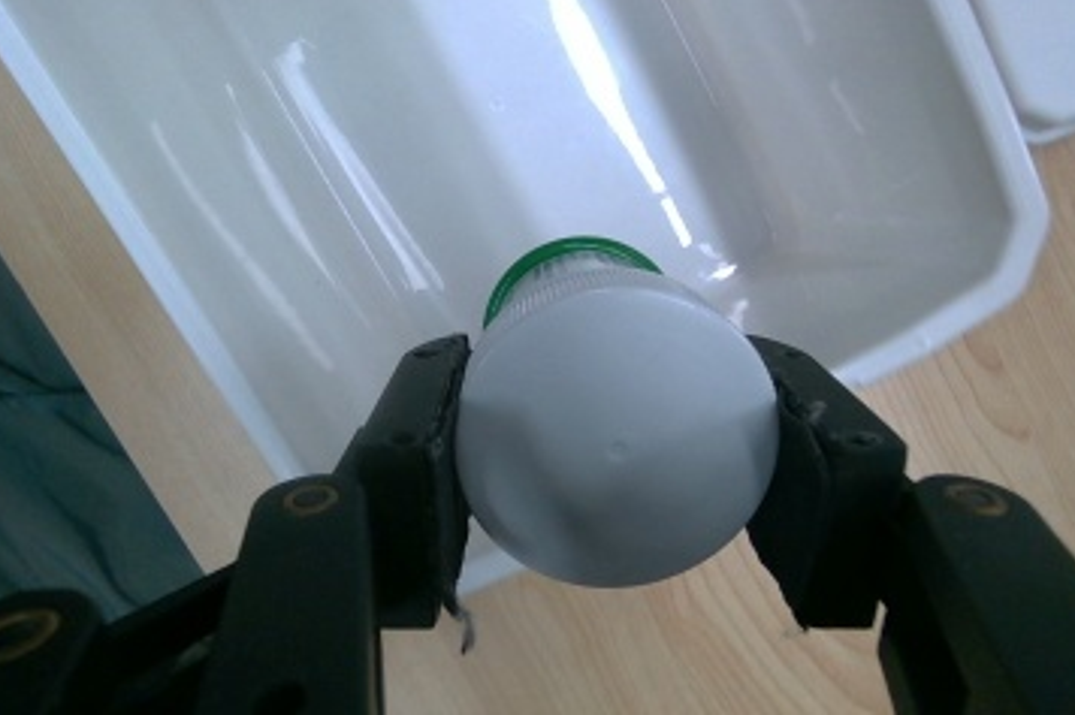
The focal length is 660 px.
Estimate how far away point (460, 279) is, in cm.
26.6
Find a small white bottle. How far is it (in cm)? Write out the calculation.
Position in the image: (617, 423)
Edges: (470, 369), (772, 474)
Apparent span = √((772 − 470)² + (474 − 369)²) = 320 px
Actual span ≈ 4.1 cm
Depth = focal length × actual span / apparent span = 660 × 4.1 / 320 = 8.5 cm
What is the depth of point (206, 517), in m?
0.283
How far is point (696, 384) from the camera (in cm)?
8.2
